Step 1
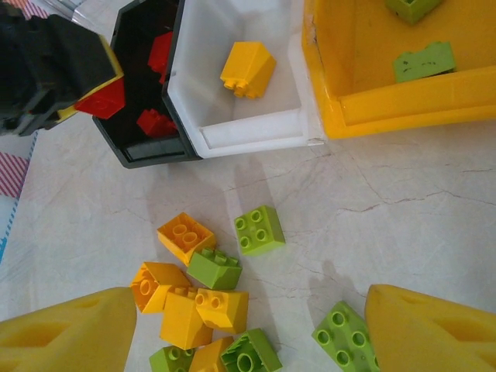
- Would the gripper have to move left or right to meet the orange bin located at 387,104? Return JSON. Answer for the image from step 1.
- {"estimate": "right"}
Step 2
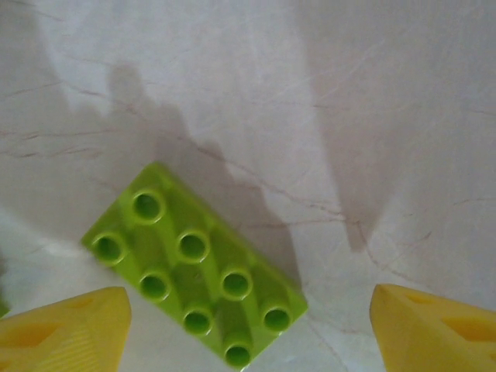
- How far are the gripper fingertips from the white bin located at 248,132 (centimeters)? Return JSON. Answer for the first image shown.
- {"estimate_cm": 17.1}
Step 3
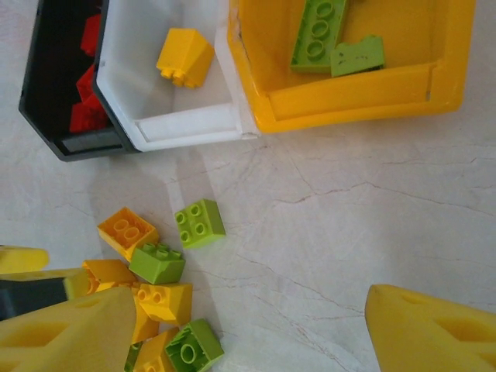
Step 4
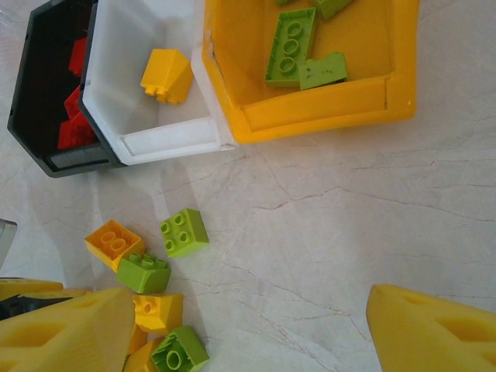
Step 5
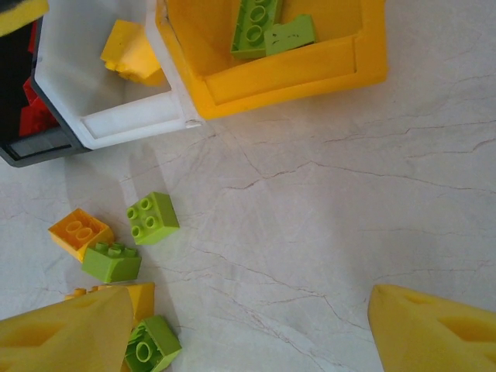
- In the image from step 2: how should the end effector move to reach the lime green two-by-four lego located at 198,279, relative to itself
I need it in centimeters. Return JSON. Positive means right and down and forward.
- {"right_cm": -1.5, "down_cm": -1.1, "forward_cm": -0.3}
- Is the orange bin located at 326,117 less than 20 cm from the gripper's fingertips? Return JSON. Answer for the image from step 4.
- {"estimate": true}
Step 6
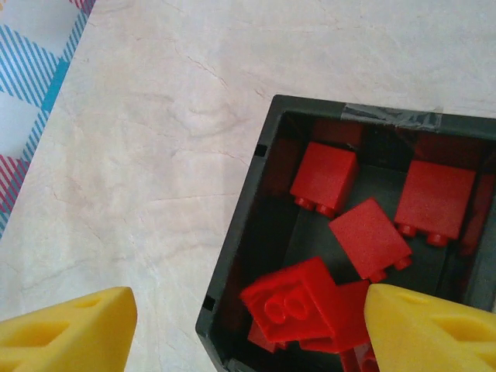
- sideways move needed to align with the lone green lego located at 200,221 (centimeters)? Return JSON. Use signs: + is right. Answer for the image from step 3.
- {"right_cm": -3.7}
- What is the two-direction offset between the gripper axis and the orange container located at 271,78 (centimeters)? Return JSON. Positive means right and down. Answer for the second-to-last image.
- {"right_cm": 1.4, "down_cm": -5.1}
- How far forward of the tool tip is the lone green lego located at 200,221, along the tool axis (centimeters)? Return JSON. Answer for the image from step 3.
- {"estimate_cm": 13.6}
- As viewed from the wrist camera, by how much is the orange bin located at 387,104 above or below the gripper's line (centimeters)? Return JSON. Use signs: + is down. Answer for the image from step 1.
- {"down_cm": -3.6}
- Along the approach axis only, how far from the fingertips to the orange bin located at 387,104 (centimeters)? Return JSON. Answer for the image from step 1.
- {"estimate_cm": 11.9}
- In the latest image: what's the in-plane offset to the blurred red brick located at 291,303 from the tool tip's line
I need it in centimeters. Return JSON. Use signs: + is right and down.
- {"right_cm": 2.1, "down_cm": 4.6}
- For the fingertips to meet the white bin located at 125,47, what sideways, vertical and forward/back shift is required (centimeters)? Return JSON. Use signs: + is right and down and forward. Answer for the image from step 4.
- {"right_cm": -11.5, "down_cm": -6.5, "forward_cm": 24.5}
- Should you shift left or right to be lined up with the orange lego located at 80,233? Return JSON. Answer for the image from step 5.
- {"estimate": "left"}
